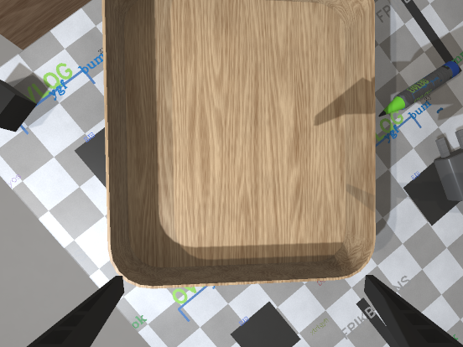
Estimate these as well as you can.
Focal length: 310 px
the bin located at (239, 135) lateral displacement from the gripper axis:
Left by 0.4 centimeters
sideways move to the point at (321, 230):
Right by 7.5 centimeters
the charger located at (462, 169) lateral side relative to the gripper:
Right
forward gap from the jaw tips along the gripper's pointing direction to the cube located at (0, 102):
15.2 centimeters
TCP correction for the cube located at (0, 102):
Left by 18.8 centimeters; up by 6.5 centimeters
finger-to-marker located at (422, 87) gap:
28.0 centimeters
the point at (204, 314) left-right relation to gripper:
Left
